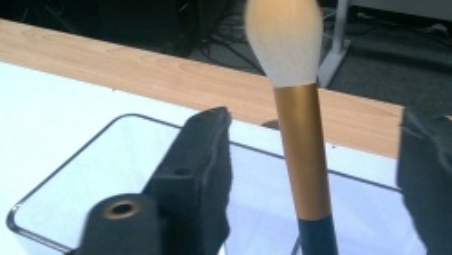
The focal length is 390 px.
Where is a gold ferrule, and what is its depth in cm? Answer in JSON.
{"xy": [297, 98], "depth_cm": 12.7}
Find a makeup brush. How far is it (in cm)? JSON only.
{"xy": [282, 15], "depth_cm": 12.0}
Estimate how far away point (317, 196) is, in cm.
13.0
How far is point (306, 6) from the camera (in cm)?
12.2
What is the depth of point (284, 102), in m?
0.129
